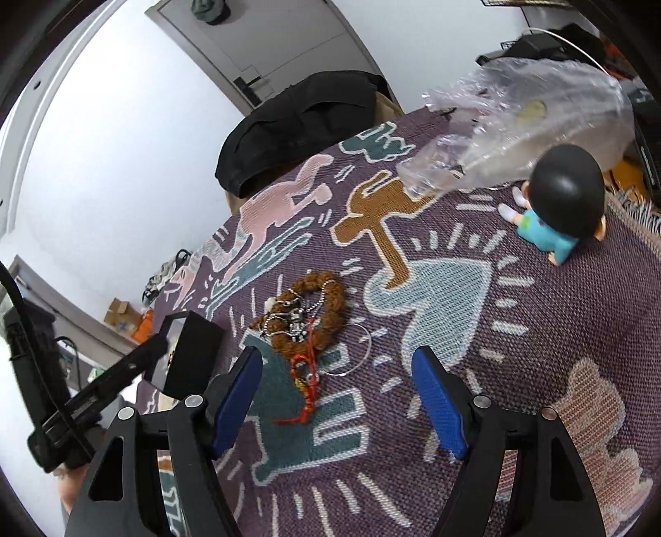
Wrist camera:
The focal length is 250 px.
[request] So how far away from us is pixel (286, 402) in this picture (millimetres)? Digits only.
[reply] 213
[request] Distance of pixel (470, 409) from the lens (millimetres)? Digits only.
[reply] 71
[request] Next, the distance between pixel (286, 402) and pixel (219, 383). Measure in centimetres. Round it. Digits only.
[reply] 15
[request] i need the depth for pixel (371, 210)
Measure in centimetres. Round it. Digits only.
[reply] 30
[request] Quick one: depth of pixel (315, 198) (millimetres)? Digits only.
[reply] 394
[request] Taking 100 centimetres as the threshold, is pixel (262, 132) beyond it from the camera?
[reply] Nope.
